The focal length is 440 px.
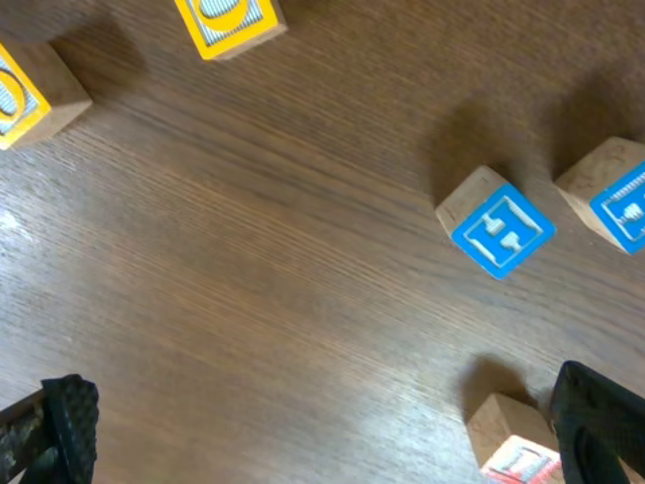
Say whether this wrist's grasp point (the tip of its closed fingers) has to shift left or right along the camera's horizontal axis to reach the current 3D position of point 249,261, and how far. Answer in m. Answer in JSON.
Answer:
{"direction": "left", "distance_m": 0.033}

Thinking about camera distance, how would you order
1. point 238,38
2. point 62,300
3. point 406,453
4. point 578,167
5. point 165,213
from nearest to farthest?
point 238,38, point 578,167, point 165,213, point 62,300, point 406,453

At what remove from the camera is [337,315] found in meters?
0.226

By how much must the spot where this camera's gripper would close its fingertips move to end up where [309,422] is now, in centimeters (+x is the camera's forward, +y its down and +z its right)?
(15.9, 7.2, -0.4)

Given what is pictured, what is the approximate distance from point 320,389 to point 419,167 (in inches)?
5.26

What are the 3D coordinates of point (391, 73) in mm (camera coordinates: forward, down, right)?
(181, -70, 28)

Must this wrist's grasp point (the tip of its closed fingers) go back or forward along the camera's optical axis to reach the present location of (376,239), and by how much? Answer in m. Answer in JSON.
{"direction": "forward", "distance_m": 0.114}

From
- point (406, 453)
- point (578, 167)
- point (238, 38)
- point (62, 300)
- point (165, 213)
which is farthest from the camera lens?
point (406, 453)

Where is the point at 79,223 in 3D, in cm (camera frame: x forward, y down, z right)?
(21.3, -0.9, -12.1)

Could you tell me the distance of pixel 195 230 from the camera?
21.2cm

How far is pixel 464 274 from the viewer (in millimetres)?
213

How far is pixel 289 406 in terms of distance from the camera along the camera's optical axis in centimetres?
25.1

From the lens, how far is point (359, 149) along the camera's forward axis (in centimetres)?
19.3

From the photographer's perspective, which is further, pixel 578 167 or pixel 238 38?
pixel 578 167

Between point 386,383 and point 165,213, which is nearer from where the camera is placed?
point 165,213

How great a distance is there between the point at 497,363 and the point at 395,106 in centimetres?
14.4

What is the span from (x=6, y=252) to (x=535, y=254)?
0.874 feet

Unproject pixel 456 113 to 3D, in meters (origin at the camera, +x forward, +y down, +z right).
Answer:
(0.185, -0.054, 0.056)

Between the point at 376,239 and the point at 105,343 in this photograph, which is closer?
the point at 376,239

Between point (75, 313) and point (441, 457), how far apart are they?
225 millimetres

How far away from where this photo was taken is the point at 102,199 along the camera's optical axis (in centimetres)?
20.8

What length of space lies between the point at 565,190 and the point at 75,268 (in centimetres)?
23.6

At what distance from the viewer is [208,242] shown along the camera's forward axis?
0.214 meters

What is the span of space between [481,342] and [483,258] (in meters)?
0.070

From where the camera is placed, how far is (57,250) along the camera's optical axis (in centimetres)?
22.0

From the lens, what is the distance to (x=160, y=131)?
19.4 centimetres

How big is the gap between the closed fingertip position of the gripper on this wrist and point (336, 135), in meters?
0.126
